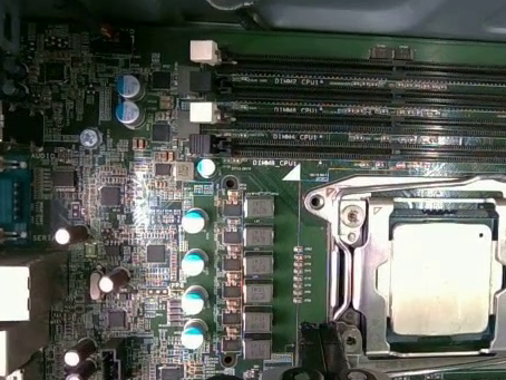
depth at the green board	0.16 metres
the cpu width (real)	0.04 metres
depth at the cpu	0.17 metres
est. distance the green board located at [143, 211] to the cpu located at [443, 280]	0.11 metres
